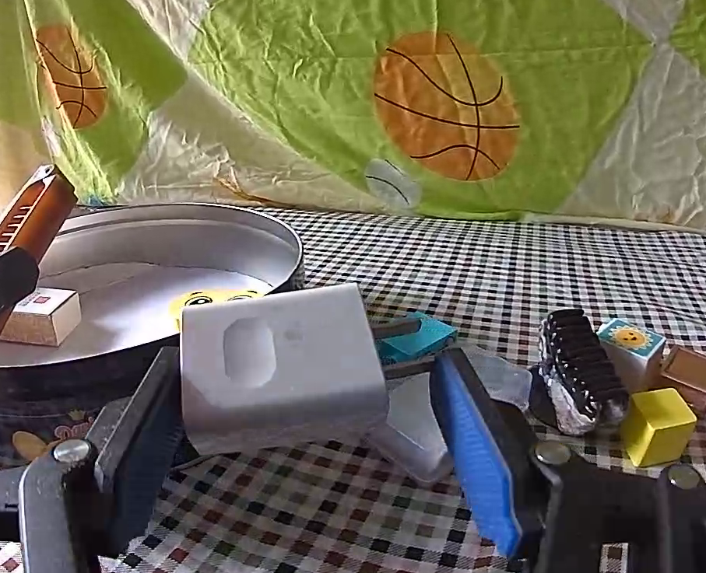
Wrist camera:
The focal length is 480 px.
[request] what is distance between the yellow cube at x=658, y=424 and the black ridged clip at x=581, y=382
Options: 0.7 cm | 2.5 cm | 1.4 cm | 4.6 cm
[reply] 4.6 cm
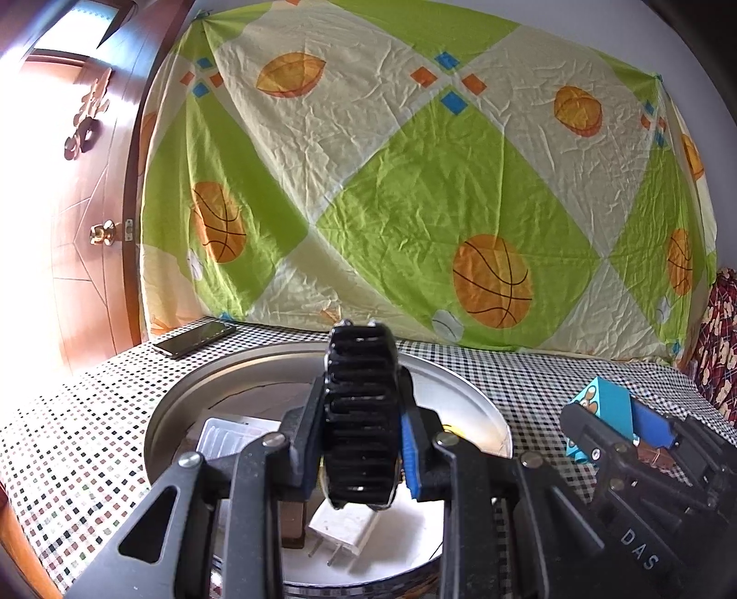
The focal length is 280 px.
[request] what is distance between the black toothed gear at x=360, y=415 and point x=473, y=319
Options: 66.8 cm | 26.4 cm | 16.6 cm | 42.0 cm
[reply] 42.0 cm
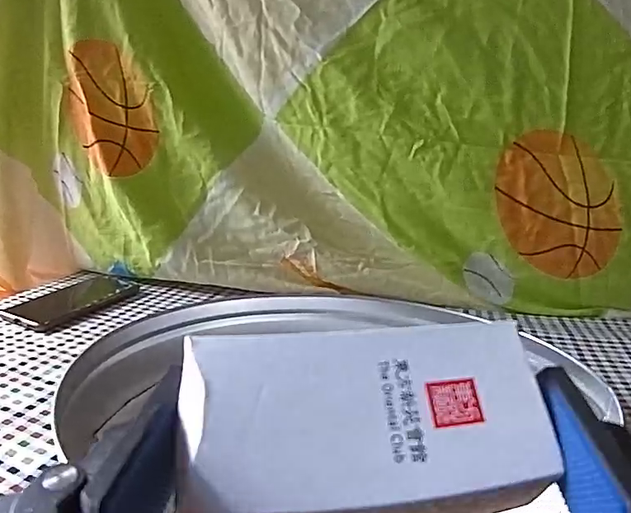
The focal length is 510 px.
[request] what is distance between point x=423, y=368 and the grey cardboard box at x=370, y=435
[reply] 1.9 cm
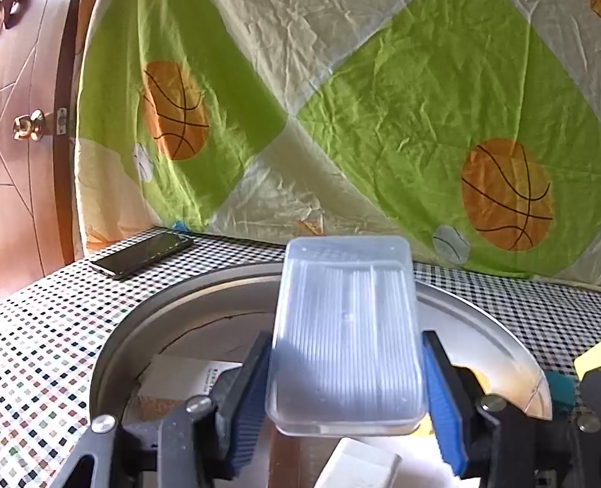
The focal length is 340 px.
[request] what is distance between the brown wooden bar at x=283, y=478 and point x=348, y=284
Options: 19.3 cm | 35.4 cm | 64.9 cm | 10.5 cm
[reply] 10.5 cm
